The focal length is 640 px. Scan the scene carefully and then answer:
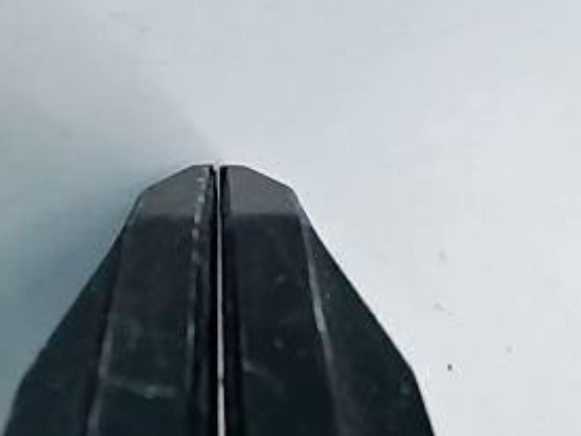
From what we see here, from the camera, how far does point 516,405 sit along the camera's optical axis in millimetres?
108

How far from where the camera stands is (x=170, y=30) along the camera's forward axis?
0.100 meters

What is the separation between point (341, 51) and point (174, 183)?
42 millimetres

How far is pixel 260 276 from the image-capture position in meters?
0.069

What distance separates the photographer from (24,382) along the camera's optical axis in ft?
0.202

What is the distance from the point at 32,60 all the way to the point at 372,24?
0.197 feet

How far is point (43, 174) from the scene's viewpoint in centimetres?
8.8

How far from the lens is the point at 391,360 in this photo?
6.5 cm

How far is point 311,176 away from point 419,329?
0.029m

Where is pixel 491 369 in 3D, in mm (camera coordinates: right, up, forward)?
(31, -23, 108)

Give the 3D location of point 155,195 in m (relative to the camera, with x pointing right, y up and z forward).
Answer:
(-0.018, 0.003, 0.085)

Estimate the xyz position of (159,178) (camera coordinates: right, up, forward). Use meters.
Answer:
(-0.020, 0.006, 0.094)

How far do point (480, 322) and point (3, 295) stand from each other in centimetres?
7.4

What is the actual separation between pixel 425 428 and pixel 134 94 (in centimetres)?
6.2

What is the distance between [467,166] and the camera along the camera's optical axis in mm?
117

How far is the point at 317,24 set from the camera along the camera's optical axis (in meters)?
0.112

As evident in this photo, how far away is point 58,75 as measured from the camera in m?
0.092

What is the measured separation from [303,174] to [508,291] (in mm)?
40
